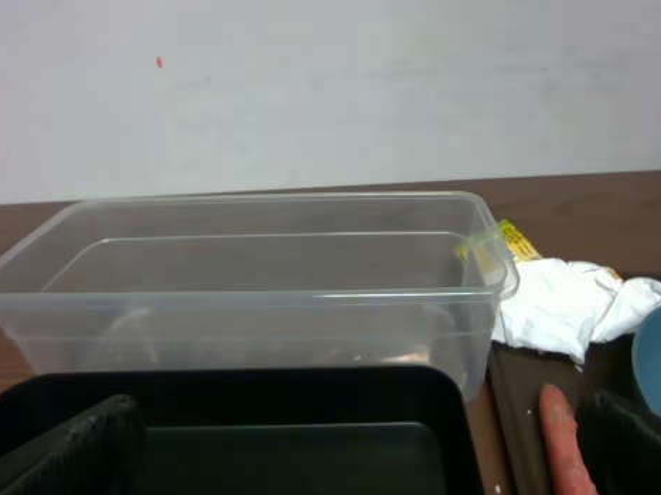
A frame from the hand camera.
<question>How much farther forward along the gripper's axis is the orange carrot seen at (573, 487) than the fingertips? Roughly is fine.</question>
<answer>Looks like 8 cm.</answer>
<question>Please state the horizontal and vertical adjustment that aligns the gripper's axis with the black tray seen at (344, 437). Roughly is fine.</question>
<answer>Move 1 cm left and 15 cm down.</answer>
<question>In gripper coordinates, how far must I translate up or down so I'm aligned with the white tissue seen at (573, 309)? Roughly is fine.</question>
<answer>It's 11 cm down in the gripper's frame.</answer>
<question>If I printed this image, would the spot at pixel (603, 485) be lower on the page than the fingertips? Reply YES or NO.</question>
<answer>YES.</answer>
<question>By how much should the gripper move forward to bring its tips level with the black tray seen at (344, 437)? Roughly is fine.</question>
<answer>13 cm from the fingertips.</answer>
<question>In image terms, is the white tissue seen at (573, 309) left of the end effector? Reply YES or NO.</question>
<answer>NO.</answer>
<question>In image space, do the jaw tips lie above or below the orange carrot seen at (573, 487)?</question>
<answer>In the frame, the jaw tips are above the orange carrot seen at (573, 487).</answer>
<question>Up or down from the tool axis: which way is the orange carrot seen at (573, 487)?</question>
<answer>It's down.</answer>
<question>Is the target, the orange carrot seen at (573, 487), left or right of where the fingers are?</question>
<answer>From what I can see, right.</answer>
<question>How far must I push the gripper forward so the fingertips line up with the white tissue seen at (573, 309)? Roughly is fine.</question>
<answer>I'd say 21 cm.</answer>
